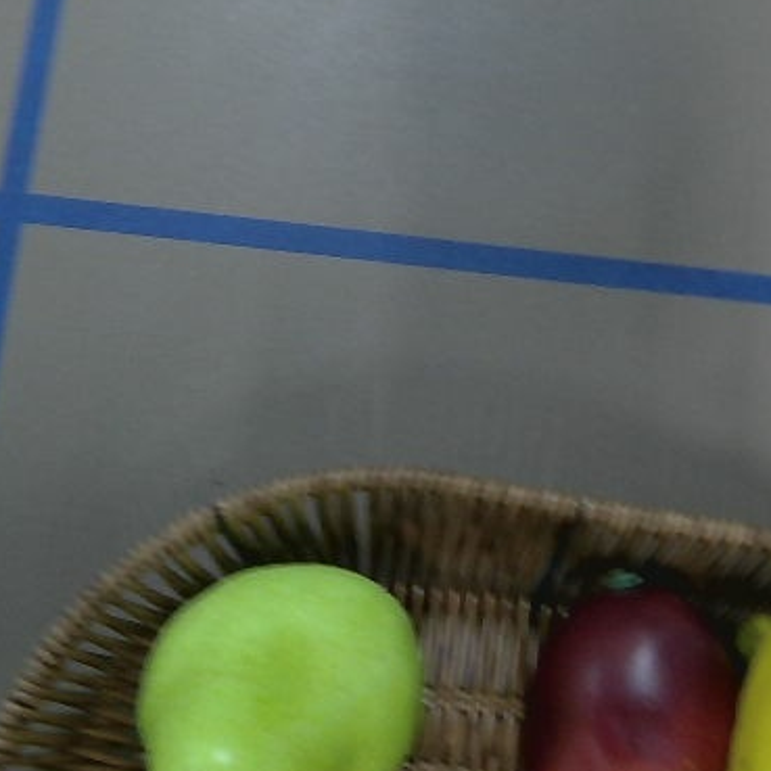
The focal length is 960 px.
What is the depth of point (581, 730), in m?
0.254
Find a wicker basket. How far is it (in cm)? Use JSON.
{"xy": [462, 548], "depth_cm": 29.2}
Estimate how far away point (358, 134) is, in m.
0.328
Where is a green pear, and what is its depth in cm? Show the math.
Pixel: (281, 682)
Edges: (138, 727), (421, 672)
Apparent span = √((421 - 138)² + (727 - 672)²) = 288 px
True span ≈ 7.4 cm
Distance from the camera = focal length × true span / apparent span = 960 × 7.4 / 288 = 24.7 cm
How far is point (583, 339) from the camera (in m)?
0.324
